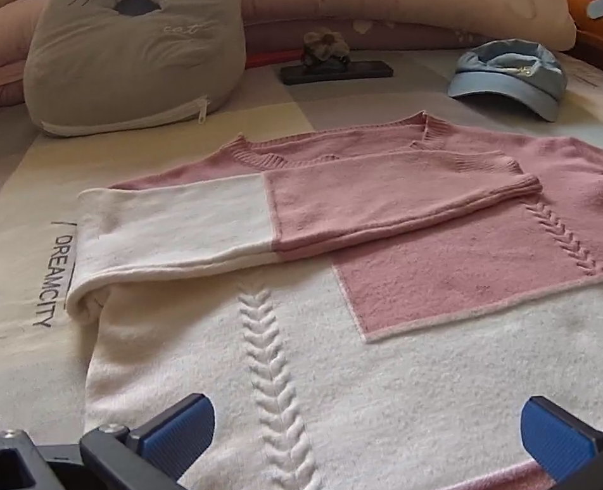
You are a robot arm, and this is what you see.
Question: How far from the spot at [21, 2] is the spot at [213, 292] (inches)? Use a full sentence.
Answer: The distance separating the spot at [213, 292] and the spot at [21, 2] is roughly 29.5 in.

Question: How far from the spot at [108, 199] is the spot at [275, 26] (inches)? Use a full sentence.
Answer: The distance separating the spot at [275, 26] and the spot at [108, 199] is roughly 19.8 in.

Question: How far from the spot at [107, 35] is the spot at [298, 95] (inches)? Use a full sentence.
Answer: The distance separating the spot at [298, 95] and the spot at [107, 35] is roughly 10.6 in.

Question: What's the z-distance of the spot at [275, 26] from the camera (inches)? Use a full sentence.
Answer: Looking through the camera, the spot at [275, 26] is about 28.7 in away.

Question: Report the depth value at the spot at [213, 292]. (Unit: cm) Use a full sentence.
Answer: The distance from the camera to the spot at [213, 292] is 28.2 cm.

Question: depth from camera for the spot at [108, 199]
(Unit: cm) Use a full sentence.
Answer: In this image, the depth of the spot at [108, 199] is roughly 36.3 cm.

